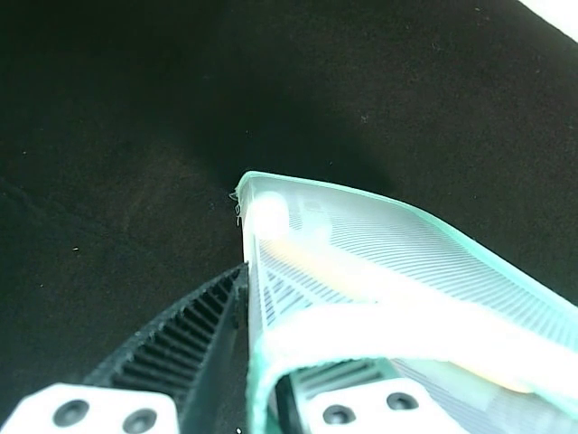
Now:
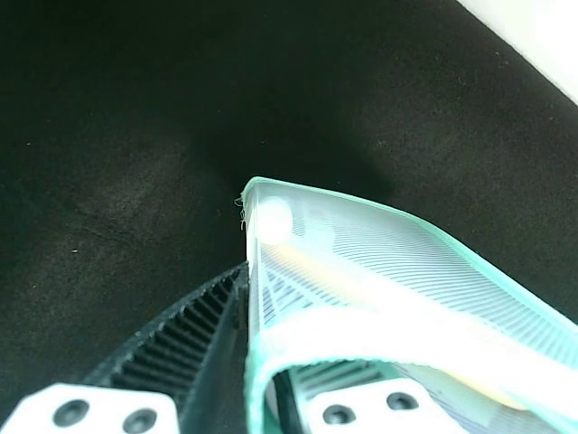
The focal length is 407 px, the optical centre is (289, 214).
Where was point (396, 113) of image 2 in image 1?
[373, 86]
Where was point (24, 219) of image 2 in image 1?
[28, 223]
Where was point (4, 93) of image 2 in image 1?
[3, 109]
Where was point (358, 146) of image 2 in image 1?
[339, 123]
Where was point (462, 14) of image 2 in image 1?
out of view
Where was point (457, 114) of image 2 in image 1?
[435, 80]
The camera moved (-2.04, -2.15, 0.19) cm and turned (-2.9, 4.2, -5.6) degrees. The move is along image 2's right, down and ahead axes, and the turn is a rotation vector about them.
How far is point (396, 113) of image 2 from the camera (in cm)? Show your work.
Same point in image 1: (373, 86)
Lens distortion: small
Corrected for the turn = (373, 86) rotated by (2.9, -4.2, 5.6) degrees = (357, 72)
Parallax in y = 72 − 113 = -41 px
Pixels from centre = 72 − 214 = -142 px
Depth = (focal length × move down − pixels from centre × move ahead) / parallax = (407 × (-2.15) − (-142) × 0.19) / (-41) = (-875.05 − (-26.98)) / (-41) = -848.07 / (-41) = 20.7 cm
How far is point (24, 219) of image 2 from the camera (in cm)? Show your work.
Same point in image 1: (28, 223)
Lens distortion: small
Corrected for the turn = (28, 223) rotated by (2.9, -4.2, 5.6) degrees = (-15, 174)
Parallax in y = 174 − 219 = -45 px
Pixels from centre = 174 − 214 = -40 px
Depth = (focal length × move down − pixels from centre × move ahead) / parallax = (407 × (-2.15) − (-40) × 0.19) / (-45) = (-875.05 − (-7.6)) / (-45) = -867.45 / (-45) = 19.3 cm
